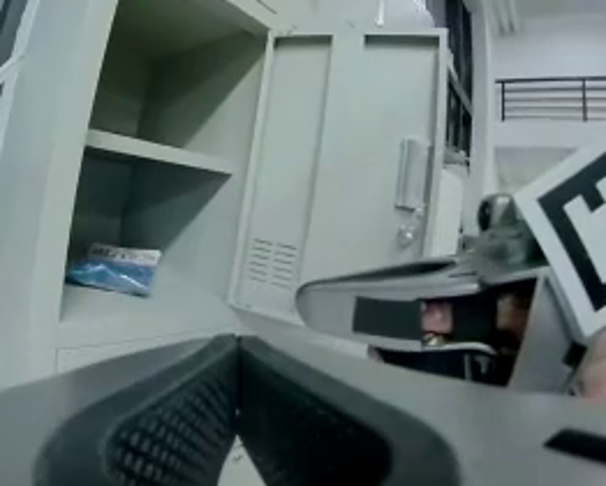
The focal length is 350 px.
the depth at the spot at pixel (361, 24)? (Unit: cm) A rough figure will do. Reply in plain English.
The spot at pixel (361, 24) has a depth from the camera of 69 cm.

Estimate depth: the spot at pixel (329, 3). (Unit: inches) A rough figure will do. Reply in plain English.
The distance between the lens and the spot at pixel (329, 3) is 23 in.

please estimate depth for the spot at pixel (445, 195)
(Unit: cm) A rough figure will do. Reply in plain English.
Relative to the camera, the spot at pixel (445, 195) sits at a depth of 123 cm.

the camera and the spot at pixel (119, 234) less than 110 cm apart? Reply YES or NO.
YES

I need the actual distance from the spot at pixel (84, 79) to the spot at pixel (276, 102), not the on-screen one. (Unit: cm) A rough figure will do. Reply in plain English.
The 3D distance between the spot at pixel (84, 79) and the spot at pixel (276, 102) comes to 28 cm.

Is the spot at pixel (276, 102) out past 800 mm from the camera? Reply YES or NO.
NO

